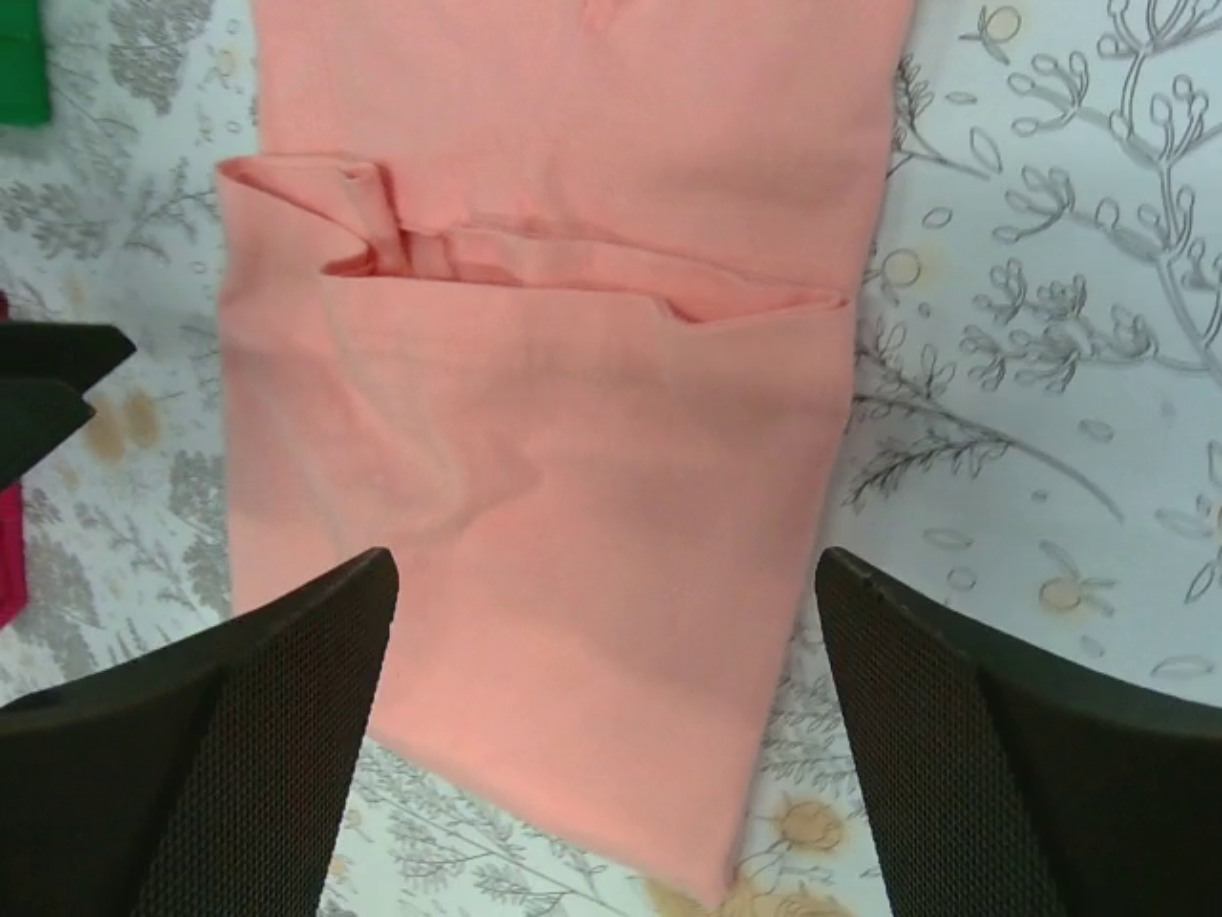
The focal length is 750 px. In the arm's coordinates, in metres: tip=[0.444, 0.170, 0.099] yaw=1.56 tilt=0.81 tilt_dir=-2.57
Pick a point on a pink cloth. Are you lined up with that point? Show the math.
Pink cloth: at (548, 239)
Where the gripper would land if lowered straight down: (739, 484)
Gap right in the picture ≈ -0.057 m
Gap up in the picture ≈ 0.067 m
Picture right, in the arm's axes = (cos(yaw), sin(yaw)) = (cos(1.56), sin(1.56)) = (0.011, 1.000)
Picture up, in the arm's axes = (-sin(yaw), cos(yaw)) = (-1.000, 0.011)
Move = gap right · picture right + gap up · picture up = -0.057 · (0.011, 1.000) + 0.067 · (-1.000, 0.011) = (-0.068, -0.056) m
New position = tip + move = (0.444, 0.170) + (-0.068, -0.056) = (0.376, 0.114) m
Length of the move = √((-0.068)² + (-0.056)²) = 0.088 m
Lined up (within 0.02 m)? 0.088 ≥ 0.02, so no
